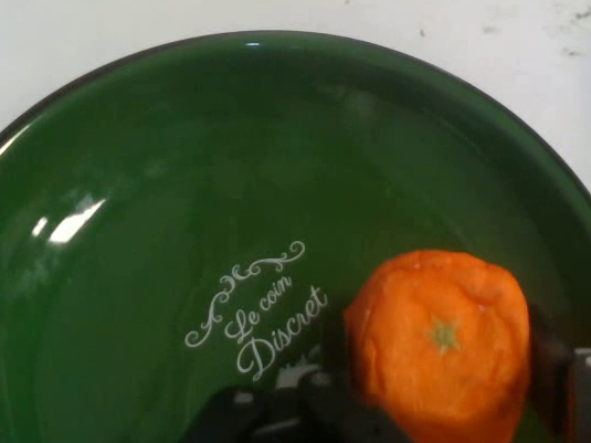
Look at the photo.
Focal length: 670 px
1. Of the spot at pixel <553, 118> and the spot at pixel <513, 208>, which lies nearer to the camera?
spot at pixel <513, 208>
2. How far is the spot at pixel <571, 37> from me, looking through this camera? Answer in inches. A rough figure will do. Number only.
12
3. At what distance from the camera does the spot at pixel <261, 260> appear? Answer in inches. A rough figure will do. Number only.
9
